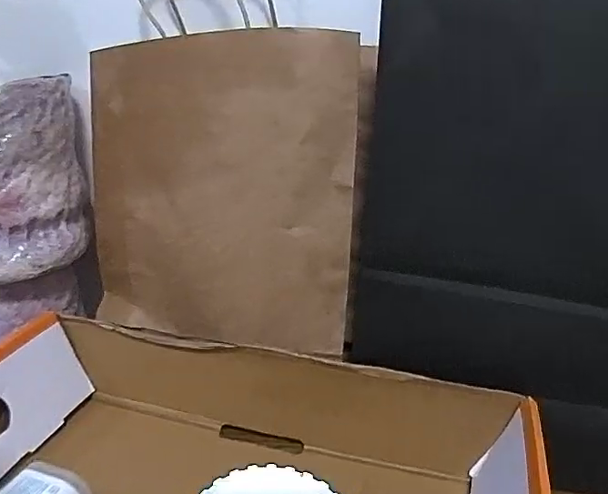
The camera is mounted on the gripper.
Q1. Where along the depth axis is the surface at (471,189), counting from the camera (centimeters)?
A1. Maybe 29.1 cm.

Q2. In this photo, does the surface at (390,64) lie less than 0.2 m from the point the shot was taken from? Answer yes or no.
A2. No.

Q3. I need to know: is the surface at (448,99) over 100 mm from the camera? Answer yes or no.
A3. Yes.

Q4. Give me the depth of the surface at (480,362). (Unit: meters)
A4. Roughly 0.311 m.

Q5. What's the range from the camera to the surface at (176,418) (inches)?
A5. The surface at (176,418) sits about 14.3 in away.

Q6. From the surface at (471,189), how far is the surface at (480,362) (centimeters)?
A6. Close to 10.0 cm.

